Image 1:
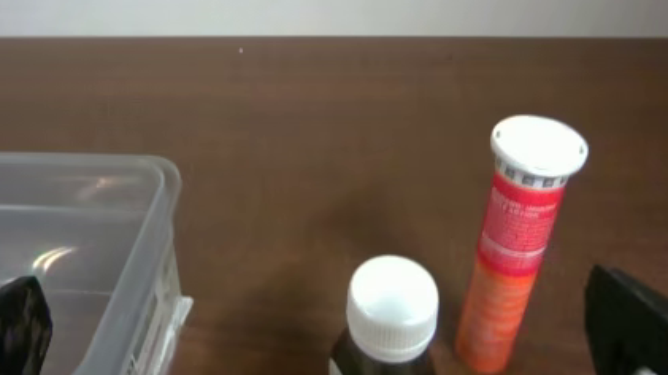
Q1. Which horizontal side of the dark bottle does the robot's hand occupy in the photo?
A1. left

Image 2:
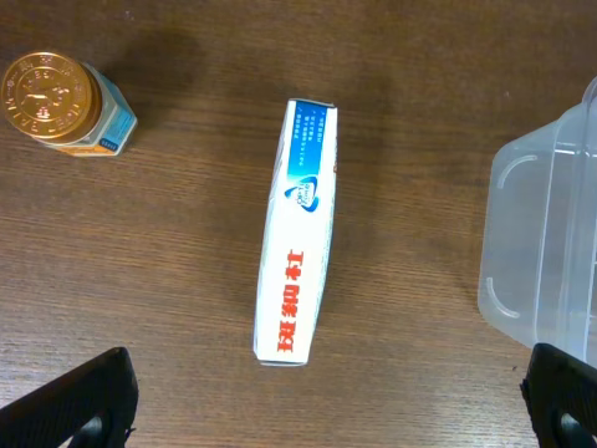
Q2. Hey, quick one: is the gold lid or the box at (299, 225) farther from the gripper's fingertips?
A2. the gold lid

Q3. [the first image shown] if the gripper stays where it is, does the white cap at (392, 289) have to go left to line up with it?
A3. yep

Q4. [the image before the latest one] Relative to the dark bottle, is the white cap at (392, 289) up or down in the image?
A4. up

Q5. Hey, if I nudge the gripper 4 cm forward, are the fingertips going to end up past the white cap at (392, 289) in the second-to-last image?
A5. nope

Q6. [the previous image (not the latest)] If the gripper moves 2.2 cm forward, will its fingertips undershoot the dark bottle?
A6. yep

